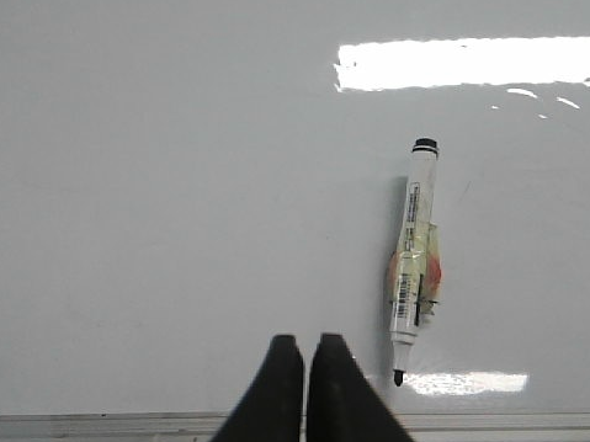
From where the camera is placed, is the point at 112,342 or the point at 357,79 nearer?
the point at 112,342

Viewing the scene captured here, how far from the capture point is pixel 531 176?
37.1 centimetres

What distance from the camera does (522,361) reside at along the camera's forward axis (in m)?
0.337

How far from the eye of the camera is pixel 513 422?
1.074 feet

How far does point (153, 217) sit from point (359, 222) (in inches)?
4.78

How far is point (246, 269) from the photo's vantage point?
0.350 m

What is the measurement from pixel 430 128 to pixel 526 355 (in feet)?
0.478

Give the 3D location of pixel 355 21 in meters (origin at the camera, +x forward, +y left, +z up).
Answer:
(0.405, -0.041, 0.134)

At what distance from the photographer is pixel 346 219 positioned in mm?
360

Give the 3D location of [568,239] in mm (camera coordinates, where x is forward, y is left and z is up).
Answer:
(359, -162, -11)

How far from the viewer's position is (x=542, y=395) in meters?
0.332

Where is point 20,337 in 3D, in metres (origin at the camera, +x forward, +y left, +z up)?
(0.336, 0.148, -0.063)

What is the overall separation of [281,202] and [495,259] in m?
0.130

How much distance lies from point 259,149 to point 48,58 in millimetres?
150

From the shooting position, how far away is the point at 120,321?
34.0 cm

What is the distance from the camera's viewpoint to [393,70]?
39.3 cm

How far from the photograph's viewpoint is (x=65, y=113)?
38.1cm

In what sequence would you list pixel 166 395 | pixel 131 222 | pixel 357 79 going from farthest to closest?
pixel 357 79 → pixel 131 222 → pixel 166 395

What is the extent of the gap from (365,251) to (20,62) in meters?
0.250

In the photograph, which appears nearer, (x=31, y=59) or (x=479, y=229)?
(x=479, y=229)

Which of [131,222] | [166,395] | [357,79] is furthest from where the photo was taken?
[357,79]

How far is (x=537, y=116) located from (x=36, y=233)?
1.028ft

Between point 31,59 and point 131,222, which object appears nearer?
point 131,222
